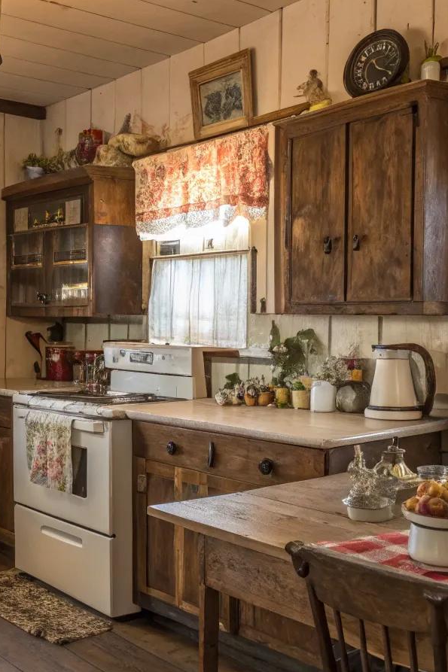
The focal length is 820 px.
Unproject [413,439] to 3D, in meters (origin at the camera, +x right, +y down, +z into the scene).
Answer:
(0.68, 0.37, 2.94)

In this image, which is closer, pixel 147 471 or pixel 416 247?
pixel 416 247

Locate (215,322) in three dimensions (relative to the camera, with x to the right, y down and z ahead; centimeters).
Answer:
(-4, -6, 407)

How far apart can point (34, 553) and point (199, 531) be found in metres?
2.31

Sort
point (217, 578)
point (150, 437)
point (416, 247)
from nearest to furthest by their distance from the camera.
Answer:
1. point (217, 578)
2. point (416, 247)
3. point (150, 437)

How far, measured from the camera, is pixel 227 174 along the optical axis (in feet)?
12.7

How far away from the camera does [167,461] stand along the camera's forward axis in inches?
131

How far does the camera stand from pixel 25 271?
16.5 feet

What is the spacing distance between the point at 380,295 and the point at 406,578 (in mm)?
1749

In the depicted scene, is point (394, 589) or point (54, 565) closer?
point (394, 589)

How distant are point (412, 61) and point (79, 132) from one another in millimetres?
2450

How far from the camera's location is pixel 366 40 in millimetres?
3237

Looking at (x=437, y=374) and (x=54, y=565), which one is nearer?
(x=437, y=374)

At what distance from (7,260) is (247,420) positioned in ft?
8.81

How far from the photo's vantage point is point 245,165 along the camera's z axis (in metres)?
3.78

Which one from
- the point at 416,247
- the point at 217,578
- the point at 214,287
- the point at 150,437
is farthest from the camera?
the point at 214,287

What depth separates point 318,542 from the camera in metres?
1.74

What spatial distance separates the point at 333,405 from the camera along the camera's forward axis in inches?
131

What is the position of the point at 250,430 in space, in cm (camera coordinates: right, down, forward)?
(9, 34, 291)

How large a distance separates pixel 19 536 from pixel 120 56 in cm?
254

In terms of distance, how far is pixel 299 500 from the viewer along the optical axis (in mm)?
2159

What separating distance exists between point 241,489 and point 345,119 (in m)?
1.44

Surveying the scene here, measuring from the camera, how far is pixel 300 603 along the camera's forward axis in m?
1.80
